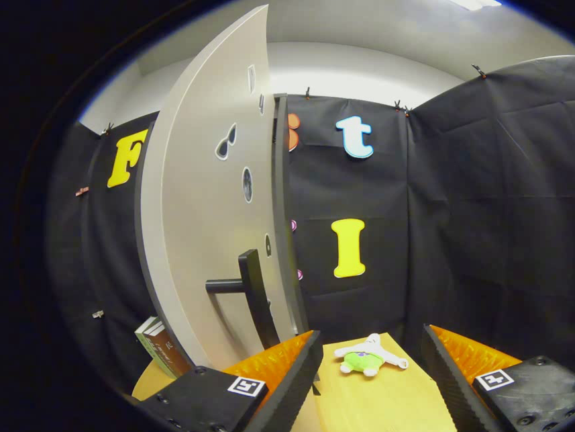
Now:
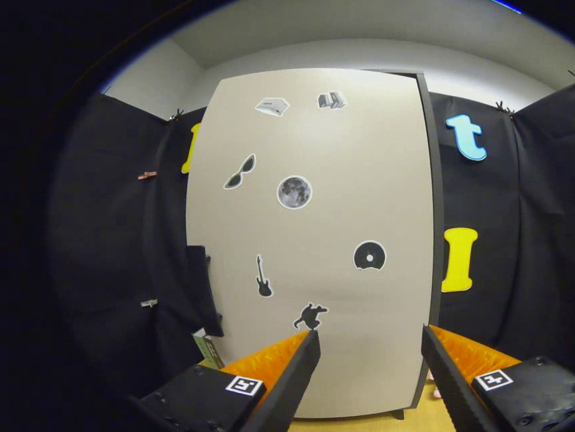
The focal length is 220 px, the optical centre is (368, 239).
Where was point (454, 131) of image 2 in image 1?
[342, 132]
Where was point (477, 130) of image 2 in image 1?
[367, 130]
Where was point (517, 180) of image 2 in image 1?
[405, 172]
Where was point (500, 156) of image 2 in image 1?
[389, 151]
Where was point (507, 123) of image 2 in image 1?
[401, 120]
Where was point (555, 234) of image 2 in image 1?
[442, 218]
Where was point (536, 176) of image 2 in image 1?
[423, 167]
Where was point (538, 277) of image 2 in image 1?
[430, 258]
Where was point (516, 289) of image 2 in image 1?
[411, 272]
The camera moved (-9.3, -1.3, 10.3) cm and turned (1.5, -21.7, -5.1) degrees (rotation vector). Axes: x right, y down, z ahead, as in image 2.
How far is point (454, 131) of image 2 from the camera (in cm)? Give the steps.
Match in image 1: (342, 132)
Lens distortion: too large to triangulate
Depth by eye ≈ 81.1 cm
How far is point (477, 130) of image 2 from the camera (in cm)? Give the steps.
Match in image 1: (367, 130)
Lens distortion: too large to triangulate
Depth by eye ≈ 80.9 cm
